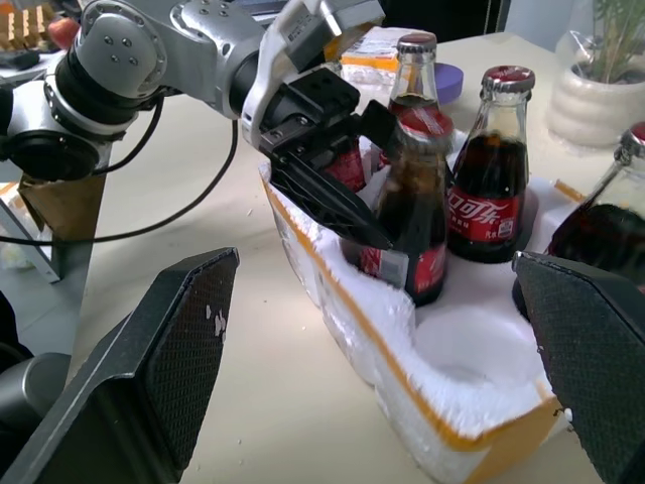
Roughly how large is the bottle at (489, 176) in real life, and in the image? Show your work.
Actual span ≈ 12.8 cm
Edges: (478, 261), (504, 66)
Apparent span = √((504 - 478)² + (261 - 66)²) = 197 px
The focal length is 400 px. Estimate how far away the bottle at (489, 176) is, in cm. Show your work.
Depth = focal length · actual span / apparent span = 400 · 12.8 / 197 = 26.0 cm
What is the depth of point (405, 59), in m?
0.284
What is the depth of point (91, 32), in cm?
23.1
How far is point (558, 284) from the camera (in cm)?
8.3
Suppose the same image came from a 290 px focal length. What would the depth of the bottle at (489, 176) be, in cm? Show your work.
Depth = focal length · actual span / apparent span = 290 · 12.8 / 197 = 18.8 cm
